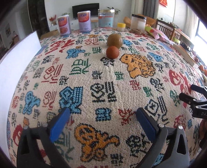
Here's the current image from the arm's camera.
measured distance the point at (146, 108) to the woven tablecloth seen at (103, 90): 0.08 m.
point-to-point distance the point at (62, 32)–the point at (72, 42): 0.16 m.
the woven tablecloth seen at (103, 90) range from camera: 0.13 m.
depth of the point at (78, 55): 0.20 m.
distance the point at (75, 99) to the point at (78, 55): 0.13 m.
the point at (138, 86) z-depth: 0.14 m.
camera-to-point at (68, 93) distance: 0.13 m.
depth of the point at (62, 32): 0.32 m.
